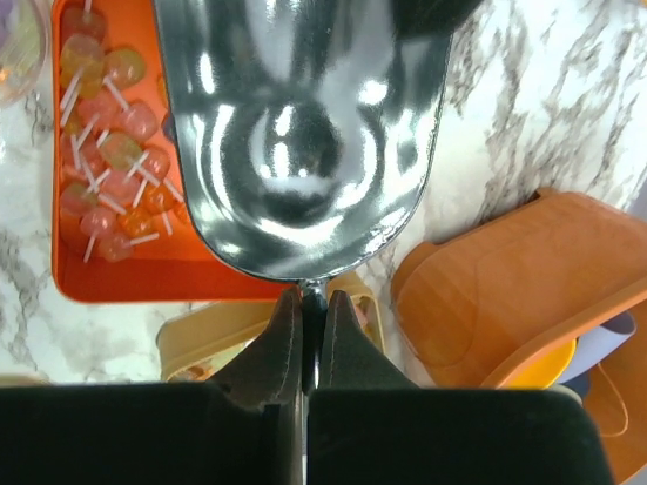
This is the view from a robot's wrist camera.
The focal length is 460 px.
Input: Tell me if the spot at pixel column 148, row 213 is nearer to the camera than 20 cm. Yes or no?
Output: No.
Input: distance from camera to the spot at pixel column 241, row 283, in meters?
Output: Close to 0.345 m.
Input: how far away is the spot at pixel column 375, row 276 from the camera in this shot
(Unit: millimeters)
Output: Roughly 447 mm from the viewpoint.
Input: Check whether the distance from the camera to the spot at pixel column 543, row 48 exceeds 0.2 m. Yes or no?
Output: Yes.
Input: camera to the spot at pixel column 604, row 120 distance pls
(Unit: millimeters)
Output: I'd estimate 450 mm.
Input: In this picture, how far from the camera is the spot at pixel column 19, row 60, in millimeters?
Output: About 259 mm.
